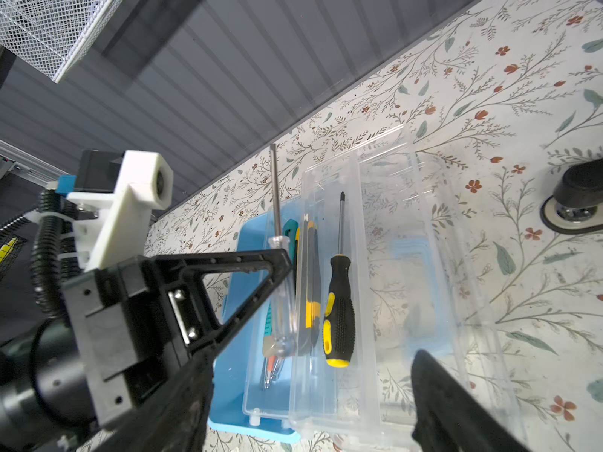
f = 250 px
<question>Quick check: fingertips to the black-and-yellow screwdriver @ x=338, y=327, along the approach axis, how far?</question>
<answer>It's 7.6 centimeters.</answer>
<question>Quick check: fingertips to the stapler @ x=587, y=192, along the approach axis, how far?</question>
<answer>It's 12.5 centimeters.</answer>
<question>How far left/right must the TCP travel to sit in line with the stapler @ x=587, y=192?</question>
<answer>Estimate: 22.1 centimeters to the right.</answer>
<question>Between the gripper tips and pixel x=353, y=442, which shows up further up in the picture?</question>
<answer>In the picture, the gripper tips appear further up.</answer>
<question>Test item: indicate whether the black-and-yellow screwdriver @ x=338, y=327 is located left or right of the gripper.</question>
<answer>Right, judging by the image.</answer>
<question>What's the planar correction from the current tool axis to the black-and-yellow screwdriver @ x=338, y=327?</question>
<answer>Shift 2.2 centimeters to the right and 6.7 centimeters down.</answer>
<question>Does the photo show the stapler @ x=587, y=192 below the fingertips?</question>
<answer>No.</answer>
